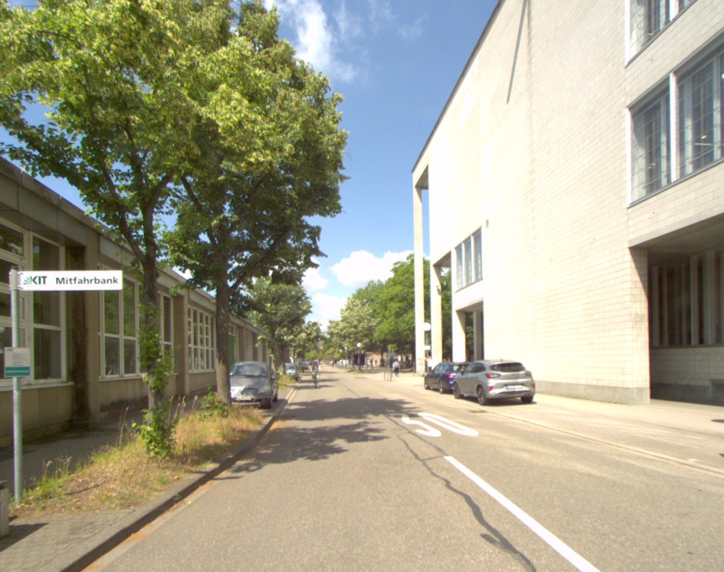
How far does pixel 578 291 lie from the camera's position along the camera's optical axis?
609 inches

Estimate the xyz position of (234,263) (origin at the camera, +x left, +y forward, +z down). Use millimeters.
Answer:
(3430, 12045, -544)

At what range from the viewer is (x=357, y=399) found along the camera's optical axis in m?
18.2

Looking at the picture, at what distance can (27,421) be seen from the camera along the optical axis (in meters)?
8.19

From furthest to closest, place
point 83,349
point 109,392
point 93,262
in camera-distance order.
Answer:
point 109,392
point 93,262
point 83,349

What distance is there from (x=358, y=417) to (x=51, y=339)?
7849 millimetres

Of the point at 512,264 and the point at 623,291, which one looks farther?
the point at 512,264

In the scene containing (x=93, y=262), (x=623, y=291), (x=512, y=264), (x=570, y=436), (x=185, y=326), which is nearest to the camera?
(x=570, y=436)

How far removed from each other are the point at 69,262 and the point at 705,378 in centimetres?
1772

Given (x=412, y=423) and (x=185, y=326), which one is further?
(x=185, y=326)

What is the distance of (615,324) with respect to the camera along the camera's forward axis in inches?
527

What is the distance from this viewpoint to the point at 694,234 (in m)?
11.2

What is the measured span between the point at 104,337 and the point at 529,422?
1185 centimetres

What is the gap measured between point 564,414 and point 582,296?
15.7 ft

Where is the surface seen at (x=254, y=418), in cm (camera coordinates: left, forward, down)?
(262, 1023, 323)

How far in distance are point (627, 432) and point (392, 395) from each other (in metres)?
12.8

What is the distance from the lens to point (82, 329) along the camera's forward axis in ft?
32.8

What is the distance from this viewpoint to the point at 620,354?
42.8 ft

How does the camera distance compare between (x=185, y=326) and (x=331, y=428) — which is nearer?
(x=331, y=428)

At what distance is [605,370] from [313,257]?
10.00 meters

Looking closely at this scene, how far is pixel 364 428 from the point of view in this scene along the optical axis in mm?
10502

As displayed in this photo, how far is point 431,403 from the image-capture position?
17.0 meters

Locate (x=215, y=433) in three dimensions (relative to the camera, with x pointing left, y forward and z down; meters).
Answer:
(2.97, 8.47, 2.98)
